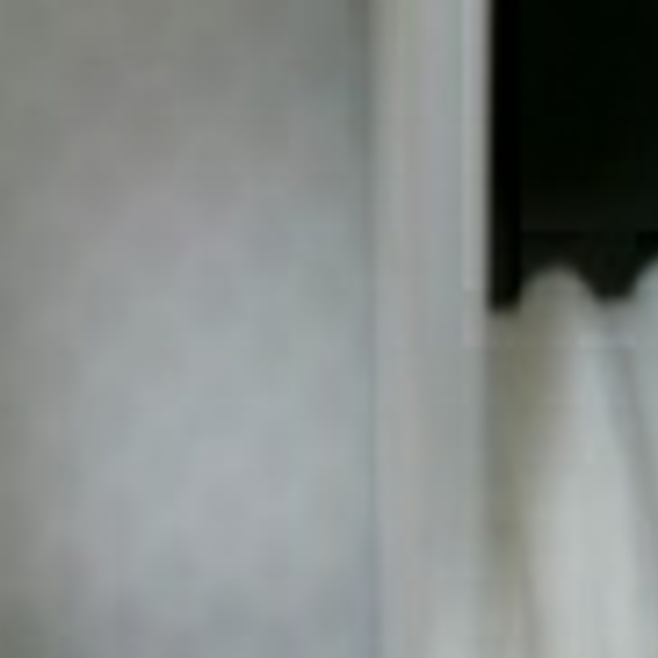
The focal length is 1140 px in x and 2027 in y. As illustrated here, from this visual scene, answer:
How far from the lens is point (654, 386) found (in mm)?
87

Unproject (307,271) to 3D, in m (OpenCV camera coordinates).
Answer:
(-0.002, -0.003, 0.119)

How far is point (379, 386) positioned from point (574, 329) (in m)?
0.032

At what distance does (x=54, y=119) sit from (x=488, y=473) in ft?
0.170

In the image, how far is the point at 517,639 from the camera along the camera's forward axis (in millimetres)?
86

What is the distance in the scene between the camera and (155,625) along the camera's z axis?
0.125m

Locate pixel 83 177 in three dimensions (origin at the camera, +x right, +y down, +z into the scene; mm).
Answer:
(-25, -9, 116)

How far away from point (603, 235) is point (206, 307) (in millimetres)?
42

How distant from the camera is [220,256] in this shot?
118mm

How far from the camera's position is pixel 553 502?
85mm

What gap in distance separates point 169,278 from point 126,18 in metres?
0.016

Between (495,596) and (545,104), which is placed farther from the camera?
(545,104)

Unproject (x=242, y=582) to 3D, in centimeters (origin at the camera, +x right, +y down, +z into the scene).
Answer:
(-1.0, 1.6, 12.5)

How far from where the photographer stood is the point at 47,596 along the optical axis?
0.406ft

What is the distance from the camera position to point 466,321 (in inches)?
2.94

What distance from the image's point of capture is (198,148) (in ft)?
0.380

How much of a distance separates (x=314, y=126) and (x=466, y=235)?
4.4 cm

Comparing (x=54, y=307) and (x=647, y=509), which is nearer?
(x=647, y=509)

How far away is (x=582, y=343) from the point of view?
87mm

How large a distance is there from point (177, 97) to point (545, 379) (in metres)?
0.045

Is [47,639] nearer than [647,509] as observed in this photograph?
No
